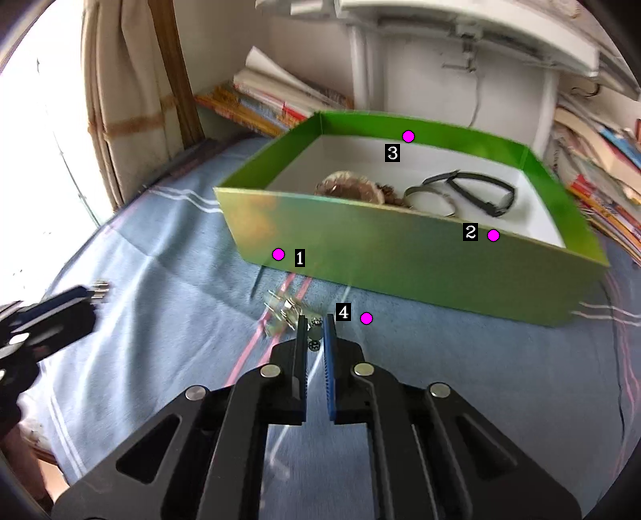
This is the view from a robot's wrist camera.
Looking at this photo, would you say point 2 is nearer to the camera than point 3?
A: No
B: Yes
B: Yes
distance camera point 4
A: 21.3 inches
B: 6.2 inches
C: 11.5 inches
B: 6.2 inches
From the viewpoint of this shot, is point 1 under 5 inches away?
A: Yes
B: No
B: No
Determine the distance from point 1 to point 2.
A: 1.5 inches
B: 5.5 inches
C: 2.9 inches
B: 5.5 inches
